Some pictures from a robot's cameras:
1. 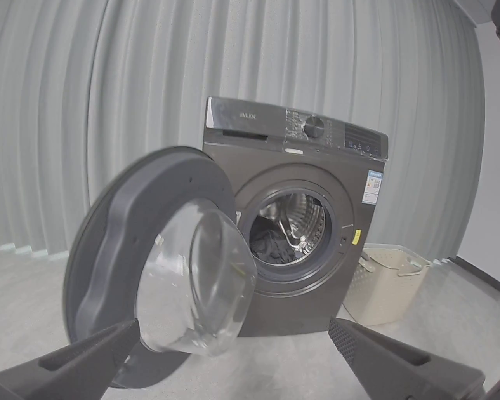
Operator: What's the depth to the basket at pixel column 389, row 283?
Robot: 768 millimeters
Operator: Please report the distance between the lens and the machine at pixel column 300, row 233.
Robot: 941 millimeters
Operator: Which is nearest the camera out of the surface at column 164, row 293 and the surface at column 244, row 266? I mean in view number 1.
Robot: the surface at column 164, row 293
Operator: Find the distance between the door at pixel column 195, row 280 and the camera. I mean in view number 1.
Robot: 252 millimeters
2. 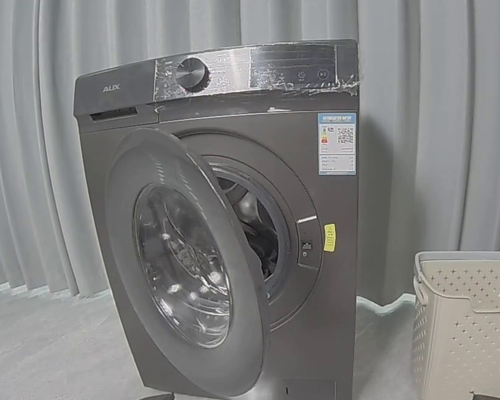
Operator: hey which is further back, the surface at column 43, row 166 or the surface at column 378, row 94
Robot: the surface at column 43, row 166
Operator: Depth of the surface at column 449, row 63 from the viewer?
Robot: 918 millimeters
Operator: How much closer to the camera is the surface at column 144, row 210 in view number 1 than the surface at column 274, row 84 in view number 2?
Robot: 332 millimeters
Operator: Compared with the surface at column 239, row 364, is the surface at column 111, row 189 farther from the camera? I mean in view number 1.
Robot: no
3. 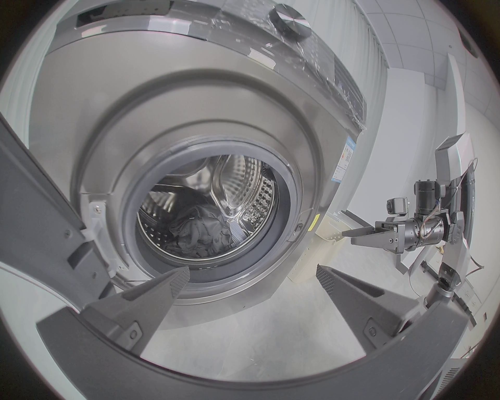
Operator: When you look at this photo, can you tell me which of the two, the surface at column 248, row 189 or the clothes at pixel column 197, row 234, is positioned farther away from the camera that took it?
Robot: the surface at column 248, row 189
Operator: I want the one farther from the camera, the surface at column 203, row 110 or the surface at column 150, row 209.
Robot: the surface at column 150, row 209
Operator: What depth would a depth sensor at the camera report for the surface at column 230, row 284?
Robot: 323 millimeters
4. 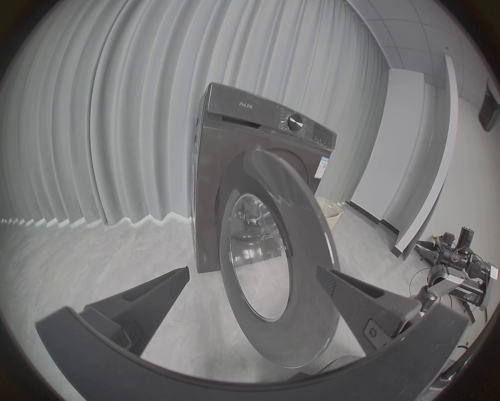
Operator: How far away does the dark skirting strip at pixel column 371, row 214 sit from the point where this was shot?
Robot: 1896 millimeters
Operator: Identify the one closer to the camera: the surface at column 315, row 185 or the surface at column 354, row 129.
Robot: the surface at column 315, row 185
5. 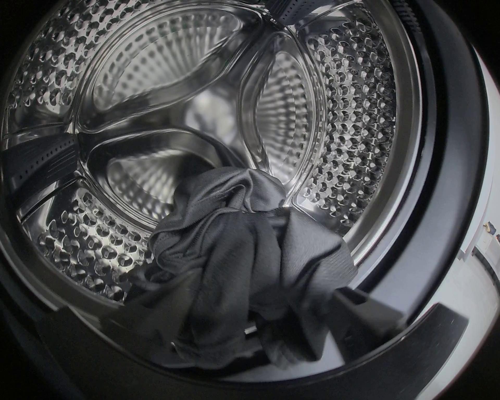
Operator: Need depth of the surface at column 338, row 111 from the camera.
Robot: 213 millimeters
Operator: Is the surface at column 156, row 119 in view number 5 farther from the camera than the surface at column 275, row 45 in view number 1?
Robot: no
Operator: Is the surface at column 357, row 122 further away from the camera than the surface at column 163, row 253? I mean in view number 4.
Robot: yes
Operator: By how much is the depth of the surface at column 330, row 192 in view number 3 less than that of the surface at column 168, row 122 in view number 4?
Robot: 367 millimeters
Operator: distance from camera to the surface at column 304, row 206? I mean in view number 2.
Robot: 595 millimeters
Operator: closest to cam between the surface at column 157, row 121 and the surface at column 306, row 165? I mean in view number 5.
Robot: the surface at column 157, row 121
